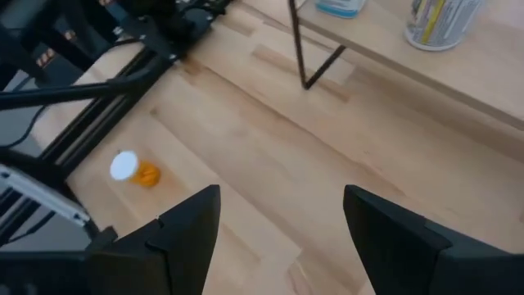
The camera's distance to the orange white-capped bottle comes out to 39 cm.
The off-center distance of the orange white-capped bottle from the gripper centerline is 19 cm to the left.
